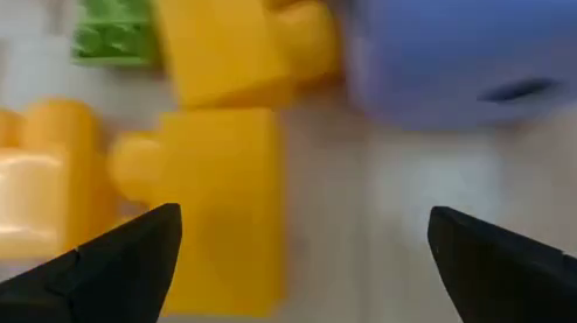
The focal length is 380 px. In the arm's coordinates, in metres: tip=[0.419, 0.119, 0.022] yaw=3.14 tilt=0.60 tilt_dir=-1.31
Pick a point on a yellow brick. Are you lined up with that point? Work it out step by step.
Yellow brick: pixel (226, 201)
Spot straight below the gripper: (315, 223)
Error right in the image ≈ -0.024 m
Error up in the image ≈ 0.006 m
Image right, in the arm's axes = (cos(yaw), sin(yaw)) = (cos(3.14), sin(3.14)) = (-1.000, 0.002)
Image up, in the arm's axes = (-sin(yaw), cos(yaw)) = (-0.002, -1.000)
Move = error right × image right + error up × image up = -0.024 × (-1.000, 0.002) + 0.006 × (-0.002, -1.000) = (0.024, -0.006) m
New position = tip + move = (0.419, 0.119) + (0.024, -0.006) = (0.443, 0.113) m
Distance to move = √(0.024² + (-0.006)²) = 0.025 m
Lined up (within 0.02 m)? 0.025 ≥ 0.02, so no
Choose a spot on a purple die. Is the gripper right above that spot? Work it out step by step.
Purple die: pixel (480, 25)
Spot straight below the gripper: (315, 223)
Error right in the image ≈ 0.037 m
Error up in the image ≈ 0.035 m
Image right, in the arm's axes = (cos(yaw), sin(yaw)) = (cos(3.14), sin(3.14)) = (-1.000, 0.002)
Image up, in the arm's axes = (-sin(yaw), cos(yaw)) = (-0.002, -1.000)
Move = error right × image right + error up × image up = 0.037 × (-1.000, 0.002) + 0.035 × (-0.002, -1.000) = (-0.037, -0.035) m
New position = tip + move = (0.419, 0.119) + (-0.037, -0.035) = (0.382, 0.084) m
Distance to move = √((-0.037)² + (-0.035)²) = 0.051 m
Lined up (within 0.02 m)? 0.051 ≥ 0.02, so no
